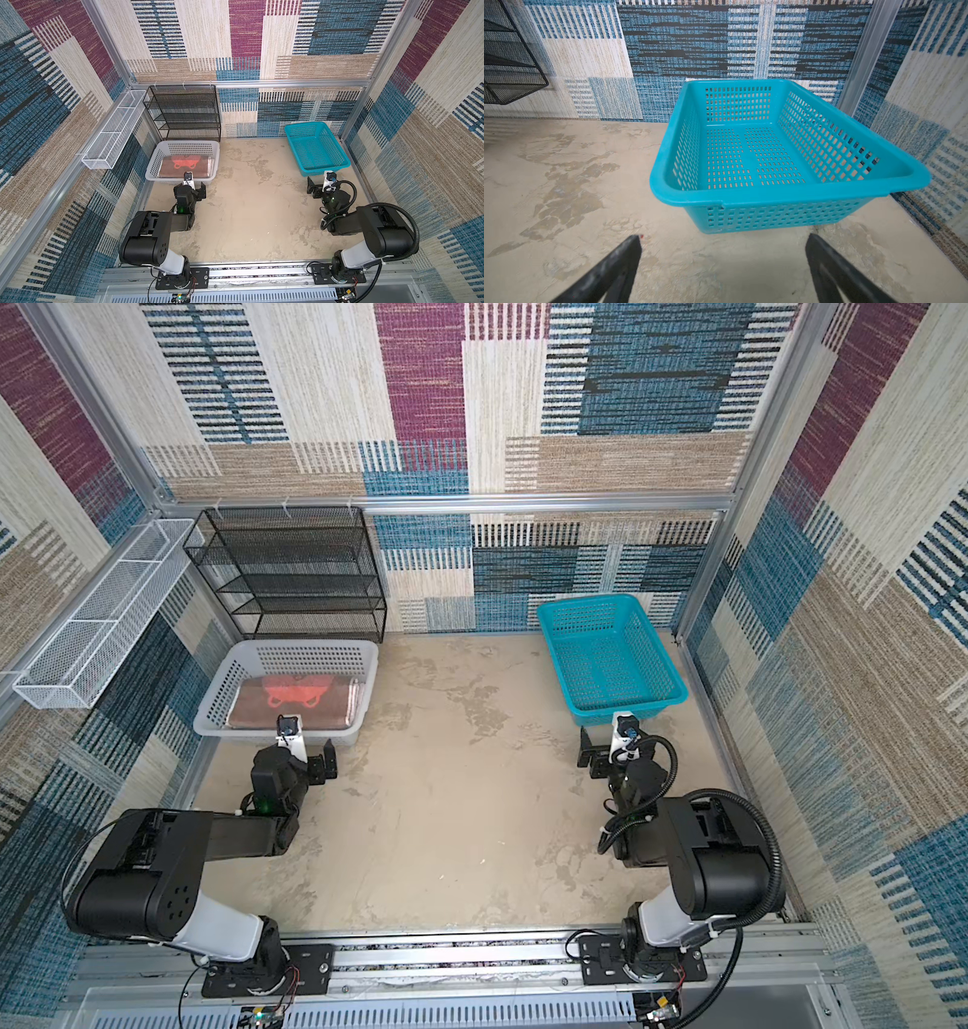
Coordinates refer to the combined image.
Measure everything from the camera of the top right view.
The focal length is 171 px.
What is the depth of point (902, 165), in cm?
17.0
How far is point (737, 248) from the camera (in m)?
0.207
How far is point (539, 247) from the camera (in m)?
0.206
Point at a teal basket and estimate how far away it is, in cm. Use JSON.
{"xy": [772, 195], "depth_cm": 13.4}
